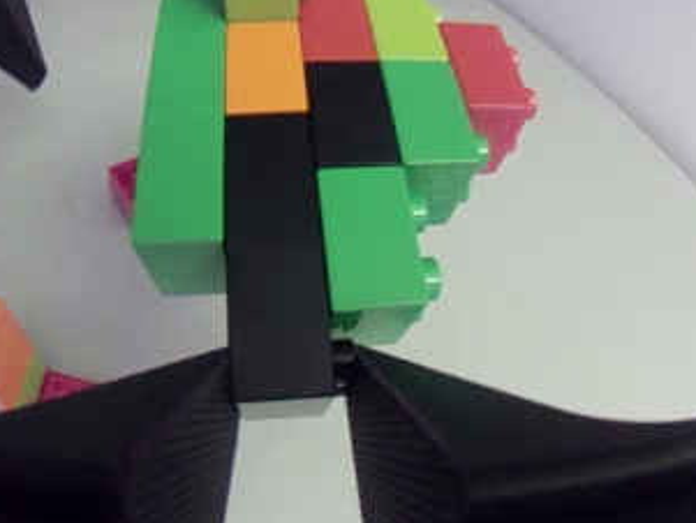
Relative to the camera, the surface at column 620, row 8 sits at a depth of 48.4 centimetres.
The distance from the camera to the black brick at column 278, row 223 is 11.5 centimetres.
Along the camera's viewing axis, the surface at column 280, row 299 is 11.0 centimetres out.
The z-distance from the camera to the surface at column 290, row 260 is 11.3 centimetres.
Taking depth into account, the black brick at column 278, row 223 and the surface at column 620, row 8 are 56.1 centimetres apart.
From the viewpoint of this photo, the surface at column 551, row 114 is 46.3 centimetres away.
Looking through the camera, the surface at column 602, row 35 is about 51.9 centimetres away.
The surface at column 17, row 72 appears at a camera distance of 17.2 centimetres.
